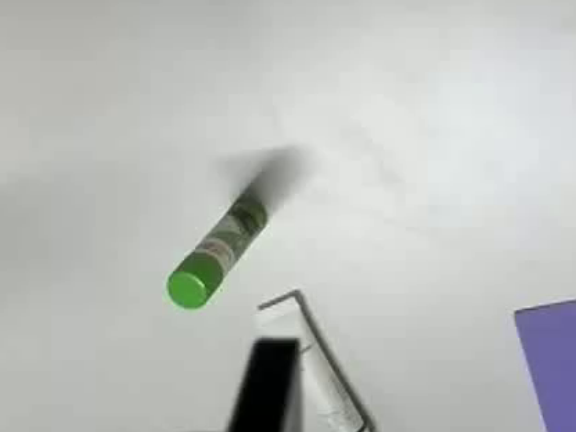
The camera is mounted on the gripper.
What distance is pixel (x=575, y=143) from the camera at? 0.58 meters
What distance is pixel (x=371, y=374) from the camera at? 0.68 meters
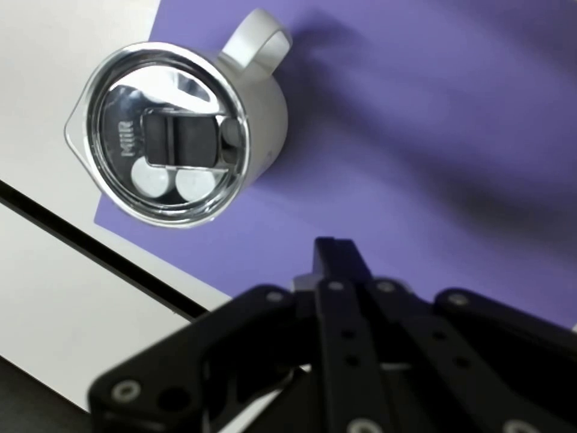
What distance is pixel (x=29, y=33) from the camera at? 0.30 meters
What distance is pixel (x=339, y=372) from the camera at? 0.09 meters
